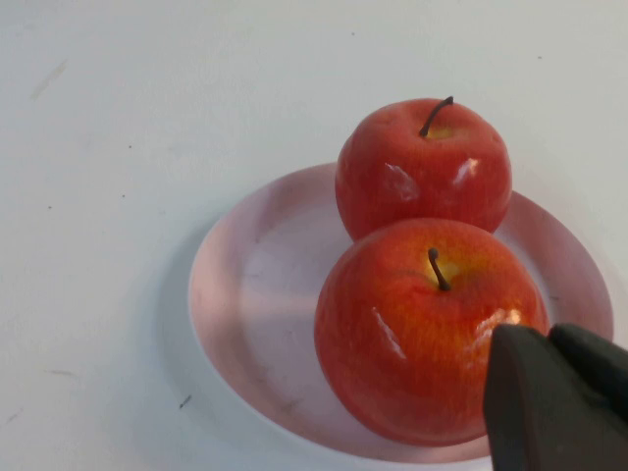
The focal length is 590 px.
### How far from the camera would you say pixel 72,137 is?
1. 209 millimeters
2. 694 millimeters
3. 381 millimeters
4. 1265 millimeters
3

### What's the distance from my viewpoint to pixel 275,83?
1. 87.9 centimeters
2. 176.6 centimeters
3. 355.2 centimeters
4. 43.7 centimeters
4

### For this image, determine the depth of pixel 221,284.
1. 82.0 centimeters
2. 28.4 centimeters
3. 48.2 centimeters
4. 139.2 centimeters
2

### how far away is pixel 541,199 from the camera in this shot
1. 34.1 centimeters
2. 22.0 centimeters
1

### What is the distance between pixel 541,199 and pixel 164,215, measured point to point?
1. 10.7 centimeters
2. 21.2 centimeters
2

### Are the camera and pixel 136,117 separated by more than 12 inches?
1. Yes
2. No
1

